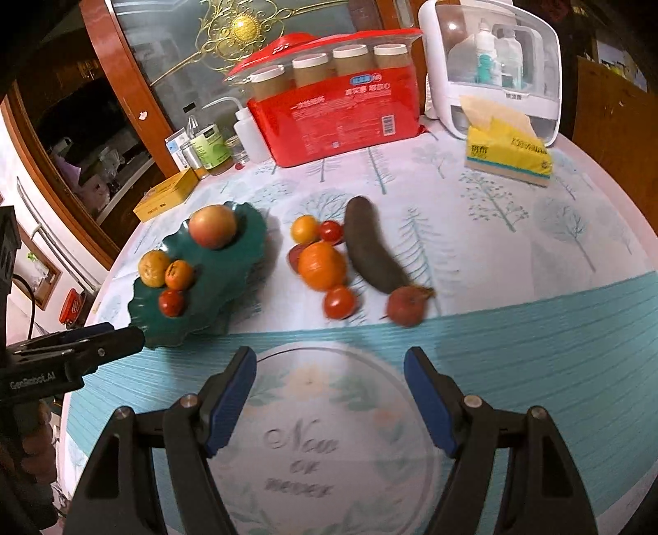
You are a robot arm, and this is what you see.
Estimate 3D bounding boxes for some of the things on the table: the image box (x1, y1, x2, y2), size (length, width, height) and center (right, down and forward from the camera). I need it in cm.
1. dark brown eggplant: [343, 196, 411, 294]; [12.0, 4.2, 3.1]; [3.8, -2.2, 24.7] cm

